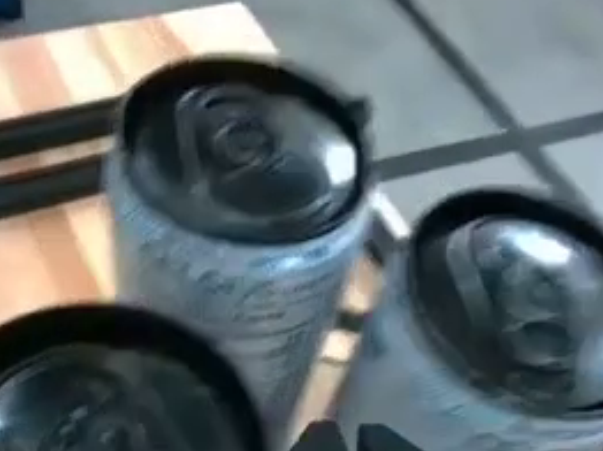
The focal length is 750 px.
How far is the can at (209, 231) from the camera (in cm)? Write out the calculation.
Real size: about 5.2 cm
Endpoints: (106, 192), (347, 284)
Apparent size = sqrt((347 - 106)^2 + (284 - 192)^2) = 258 px
Distance = focal length * real size / apparent size = 750 * 5.2 / 258 = 15.1 cm
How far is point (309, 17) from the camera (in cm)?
205.9
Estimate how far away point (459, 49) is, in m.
2.066
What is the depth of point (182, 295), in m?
0.146
